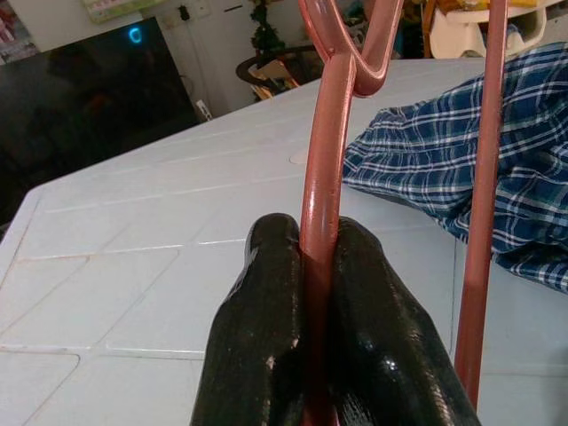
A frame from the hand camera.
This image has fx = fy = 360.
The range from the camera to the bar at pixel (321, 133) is 82 millimeters.
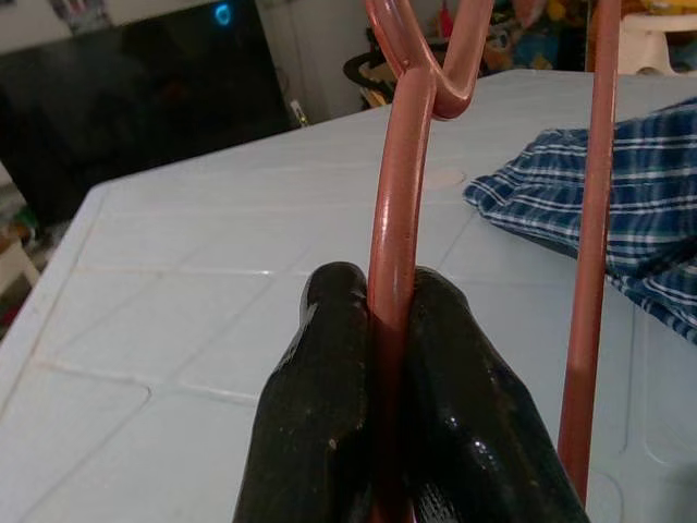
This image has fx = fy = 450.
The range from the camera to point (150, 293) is 349 millimeters.
